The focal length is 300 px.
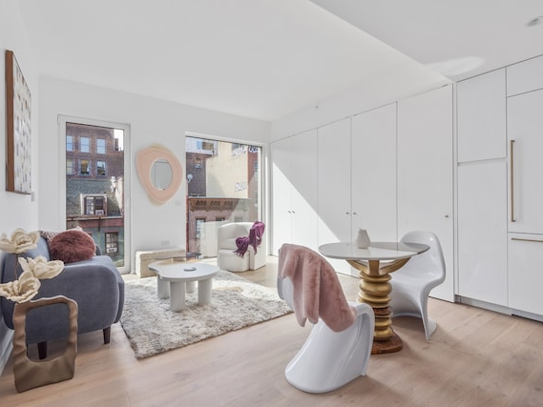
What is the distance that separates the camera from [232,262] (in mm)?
4463

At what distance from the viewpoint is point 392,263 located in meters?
2.25

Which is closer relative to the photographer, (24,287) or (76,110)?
(24,287)

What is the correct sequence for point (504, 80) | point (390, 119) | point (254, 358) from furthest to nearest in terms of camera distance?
point (390, 119) > point (504, 80) > point (254, 358)

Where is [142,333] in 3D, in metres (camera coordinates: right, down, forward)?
(-1.02, 1.03, 2.40)

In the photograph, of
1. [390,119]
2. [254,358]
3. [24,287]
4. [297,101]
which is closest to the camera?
[24,287]

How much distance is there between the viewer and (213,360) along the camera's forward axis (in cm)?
203

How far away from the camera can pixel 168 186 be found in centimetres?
476

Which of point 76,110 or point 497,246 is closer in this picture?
point 497,246

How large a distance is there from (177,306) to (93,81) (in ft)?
10.6

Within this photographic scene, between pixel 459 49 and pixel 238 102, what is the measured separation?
317cm

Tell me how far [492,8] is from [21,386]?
3.69 metres

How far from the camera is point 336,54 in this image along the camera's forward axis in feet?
10.6

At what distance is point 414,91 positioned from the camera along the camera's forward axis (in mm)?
3369

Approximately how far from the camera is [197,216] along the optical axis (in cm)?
520

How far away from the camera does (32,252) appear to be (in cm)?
216

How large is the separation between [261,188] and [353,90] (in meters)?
2.57

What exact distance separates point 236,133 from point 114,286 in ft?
12.4

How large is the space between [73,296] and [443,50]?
341 cm

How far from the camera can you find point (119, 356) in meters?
2.12

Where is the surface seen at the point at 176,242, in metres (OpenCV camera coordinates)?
(-1.53, 0.63, 4.83)

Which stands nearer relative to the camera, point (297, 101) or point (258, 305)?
point (258, 305)

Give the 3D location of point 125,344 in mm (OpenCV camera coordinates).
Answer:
(-1101, 1068, 2288)
